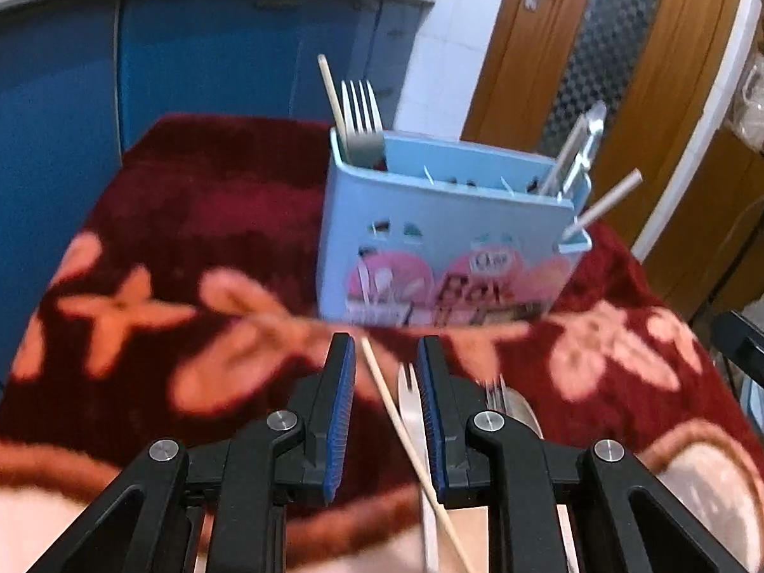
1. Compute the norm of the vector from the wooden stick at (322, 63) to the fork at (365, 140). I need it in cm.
around 5.5 cm
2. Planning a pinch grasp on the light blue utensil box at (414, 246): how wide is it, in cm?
around 12.6 cm
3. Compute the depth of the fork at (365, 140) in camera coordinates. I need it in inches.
around 9.3 in
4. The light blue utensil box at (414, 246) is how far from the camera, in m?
around 0.222 m
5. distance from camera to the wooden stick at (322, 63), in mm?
around 209 mm
